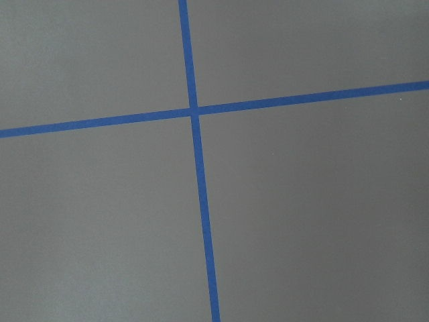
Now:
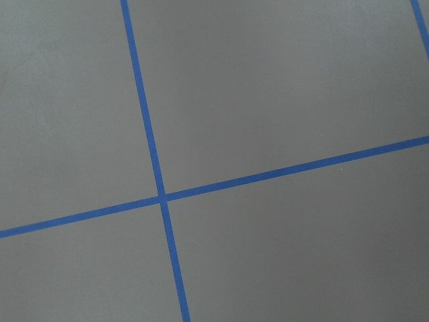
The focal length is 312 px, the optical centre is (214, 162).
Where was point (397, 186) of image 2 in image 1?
out of view
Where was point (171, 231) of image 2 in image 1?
[201, 148]
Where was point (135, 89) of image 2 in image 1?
out of view
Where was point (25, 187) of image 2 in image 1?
[41, 82]
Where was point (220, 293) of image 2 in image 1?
[247, 220]
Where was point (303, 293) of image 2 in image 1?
[338, 229]
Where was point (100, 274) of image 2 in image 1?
[118, 186]
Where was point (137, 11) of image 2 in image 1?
out of view
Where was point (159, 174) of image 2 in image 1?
[193, 83]
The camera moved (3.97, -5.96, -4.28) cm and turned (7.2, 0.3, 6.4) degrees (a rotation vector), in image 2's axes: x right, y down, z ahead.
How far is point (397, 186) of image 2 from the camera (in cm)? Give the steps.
Match in image 1: out of view, so can't triangulate
Depth ~ 40.6 cm
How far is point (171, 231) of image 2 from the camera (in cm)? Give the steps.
Match in image 1: (201, 148)
Lens distortion: small
Without the rotation = (201, 148) rotated by (-7.2, -0.3, -6.4) degrees = (200, 189)
Parallax in y = 189 - 231 = -42 px
Pixels from centre = 189 - 162 = 27 px
Depth = (focal length * move down - pixels from centre * move ahead) / parallax = (312 * (-5.96) - 27 * (-4.28)) / (-42) = (-1859.52 - (-115.56)) / (-42) = -1743.96 / (-42) = 41.5 cm
